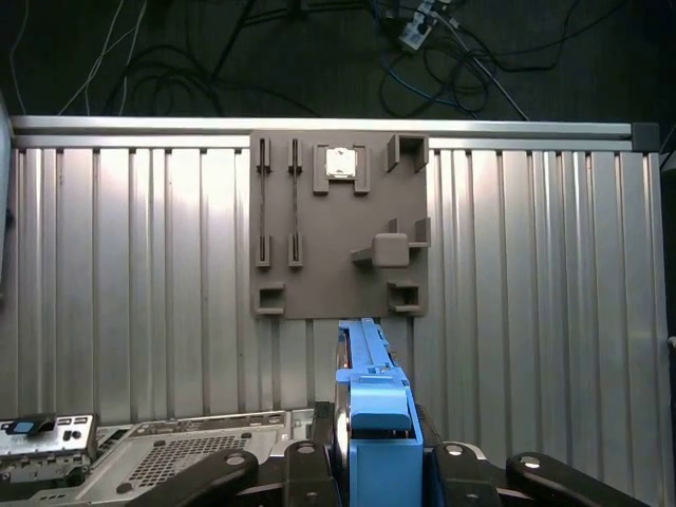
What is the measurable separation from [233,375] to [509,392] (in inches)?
12.93

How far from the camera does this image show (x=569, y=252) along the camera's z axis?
516 millimetres

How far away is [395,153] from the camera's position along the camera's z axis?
458 millimetres

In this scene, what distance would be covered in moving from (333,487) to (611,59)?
1778mm

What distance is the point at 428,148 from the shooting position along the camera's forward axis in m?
0.46

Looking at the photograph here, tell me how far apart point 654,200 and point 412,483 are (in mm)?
584

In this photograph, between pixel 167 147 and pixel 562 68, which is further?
pixel 562 68

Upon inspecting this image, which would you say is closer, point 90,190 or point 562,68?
point 90,190

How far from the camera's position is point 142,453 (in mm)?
375

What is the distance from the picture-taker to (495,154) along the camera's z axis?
515 millimetres

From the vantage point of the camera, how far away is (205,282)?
0.48 metres

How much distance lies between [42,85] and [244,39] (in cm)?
62.9

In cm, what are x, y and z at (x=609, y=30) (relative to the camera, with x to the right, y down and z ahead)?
(93.3, -78.4, 141.8)

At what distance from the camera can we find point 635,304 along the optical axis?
1.703 feet

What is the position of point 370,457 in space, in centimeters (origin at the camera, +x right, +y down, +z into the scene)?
(0.8, 5.2, 11.0)

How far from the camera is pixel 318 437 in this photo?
122 millimetres

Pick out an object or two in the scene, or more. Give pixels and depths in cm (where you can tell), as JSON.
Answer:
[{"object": "grey holder plate", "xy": [338, 222], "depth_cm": 48.3}, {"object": "disk", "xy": [364, 359]}, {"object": "ribbed desk", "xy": [128, 296], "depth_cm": 47.0}]
